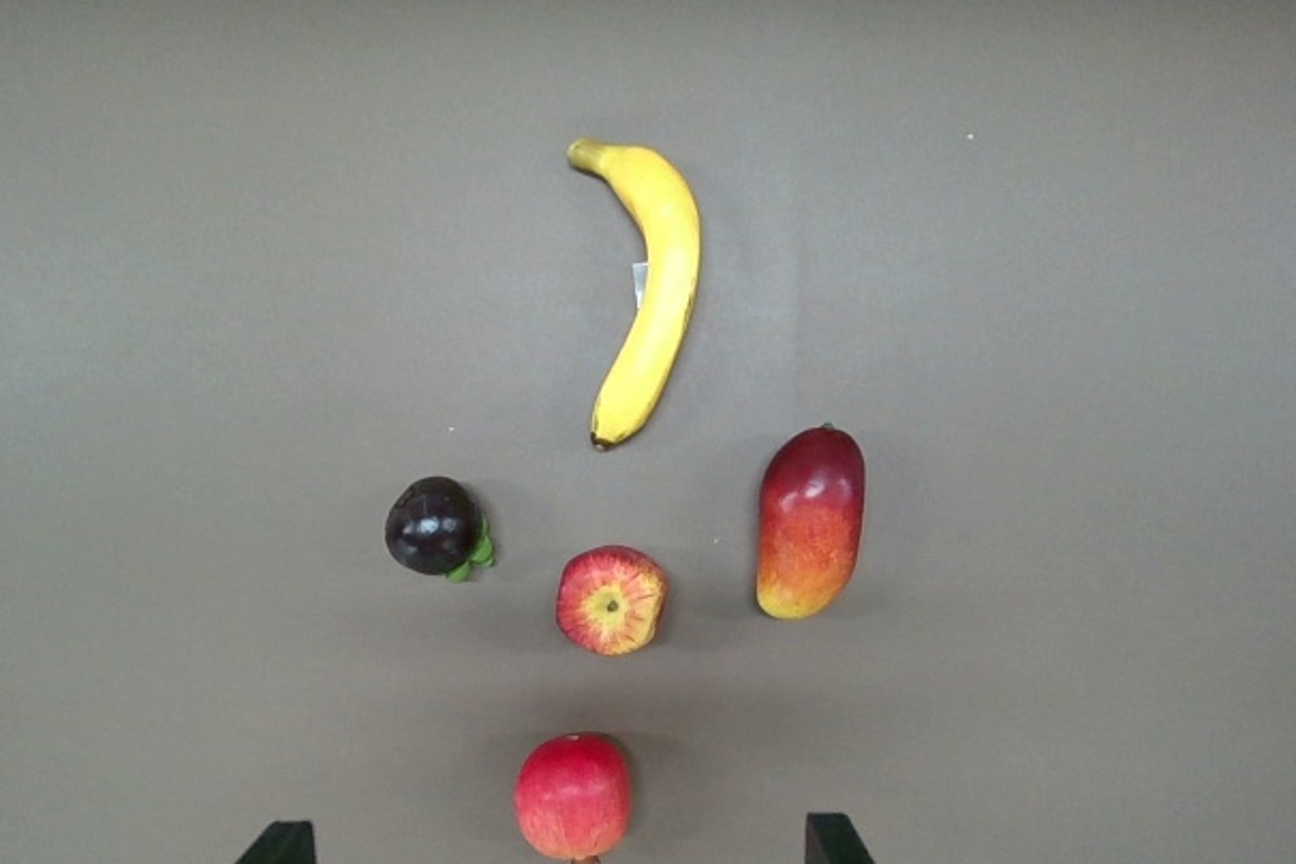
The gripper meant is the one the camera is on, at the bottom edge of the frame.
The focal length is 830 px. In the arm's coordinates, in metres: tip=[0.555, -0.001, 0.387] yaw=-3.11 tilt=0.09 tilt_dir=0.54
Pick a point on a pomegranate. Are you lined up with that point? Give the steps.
Pomegranate: at (572, 800)
Going straight down, the gripper lands at: (648, 538)
Offset right in the image ≈ -0.047 m
Offset up in the image ≈ -0.154 m
Image right, in the arm's axes = (cos(yaw), sin(yaw)) = (cos(-3.11), sin(-3.11)) = (-1.000, -0.032)
Image up, in the arm's axes = (-sin(yaw), cos(yaw)) = (0.032, -1.000)
Move = offset right · image right + offset up · image up = -0.047 · (-1.000, -0.032) + (-0.154) · (0.032, -1.000) = (0.042, 0.156) m
Target = tip + move = (0.555, -0.001) + (0.042, 0.156) = (0.597, 0.155) m
Length of the move = √(0.042² + 0.156²) = 0.162 m
Lined up (within 0.02 m)? 0.162 ≥ 0.02, so no
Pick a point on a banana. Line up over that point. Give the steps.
Banana: at (646, 182)
Going straight down, the gripper lands at: (648, 538)
Offset right in the image ≈ 0.004 m
Offset up in the image ≈ 0.217 m
Image right, in the arm's axes = (cos(yaw), sin(yaw)) = (cos(-3.11), sin(-3.11)) = (-1.000, -0.032)
Image up, in the arm's axes = (-sin(yaw), cos(yaw)) = (0.032, -1.000)
Move = offset right · image right + offset up · image up = 0.004 · (-1.000, -0.032) + 0.217 · (0.032, -1.000) = (0.003, -0.217) m
Target = tip + move = (0.555, -0.001) + (0.003, -0.217) = (0.558, -0.218) m
Length of the move = √(0.003² + (-0.217)²) = 0.217 m
Lined up before the move (within 0.02 m)? 0.217 ≥ 0.02, so no
